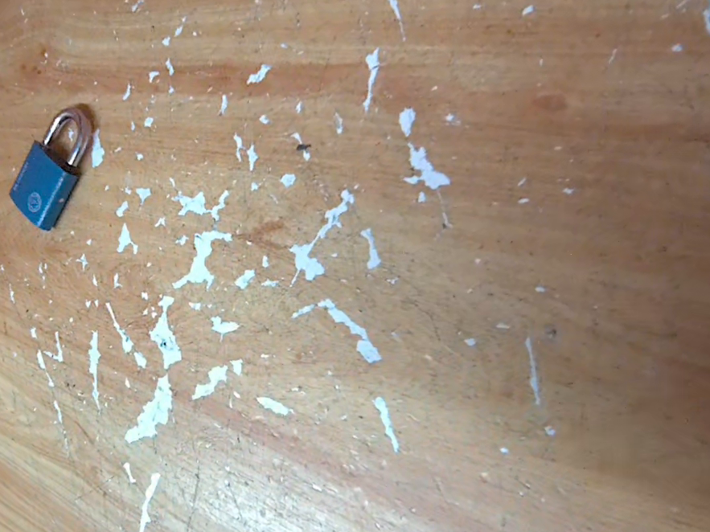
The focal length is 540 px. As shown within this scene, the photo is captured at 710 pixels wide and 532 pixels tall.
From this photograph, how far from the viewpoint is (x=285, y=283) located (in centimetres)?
23.0

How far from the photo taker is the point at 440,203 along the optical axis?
8.44 inches

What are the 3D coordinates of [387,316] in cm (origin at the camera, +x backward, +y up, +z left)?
(-21.5, -1.8, -1.0)

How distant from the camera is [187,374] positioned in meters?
0.240

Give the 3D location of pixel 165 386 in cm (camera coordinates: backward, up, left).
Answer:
(-24.3, -5.4, 9.0)

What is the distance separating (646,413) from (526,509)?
0.146ft

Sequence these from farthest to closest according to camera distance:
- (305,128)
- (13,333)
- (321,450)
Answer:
(13,333) > (305,128) > (321,450)

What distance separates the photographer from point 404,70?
0.226 m

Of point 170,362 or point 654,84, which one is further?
point 170,362

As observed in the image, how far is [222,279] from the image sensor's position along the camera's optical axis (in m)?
0.240

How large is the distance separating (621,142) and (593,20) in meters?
0.040

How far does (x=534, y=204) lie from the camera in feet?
0.672

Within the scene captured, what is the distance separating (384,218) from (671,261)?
0.087 m

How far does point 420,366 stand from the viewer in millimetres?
208

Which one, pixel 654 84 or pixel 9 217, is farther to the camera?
pixel 9 217

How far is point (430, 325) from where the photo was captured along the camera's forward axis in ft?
0.686

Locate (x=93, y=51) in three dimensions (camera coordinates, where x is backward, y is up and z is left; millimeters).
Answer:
(-287, 115, 148)

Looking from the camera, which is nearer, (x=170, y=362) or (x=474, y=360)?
(x=474, y=360)

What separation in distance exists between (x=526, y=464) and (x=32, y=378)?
24.9cm

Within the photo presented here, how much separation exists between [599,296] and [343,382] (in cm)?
8.8

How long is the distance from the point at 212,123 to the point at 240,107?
1.6 centimetres

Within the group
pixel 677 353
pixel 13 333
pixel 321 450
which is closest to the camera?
pixel 677 353

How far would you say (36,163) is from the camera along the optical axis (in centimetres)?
27.3
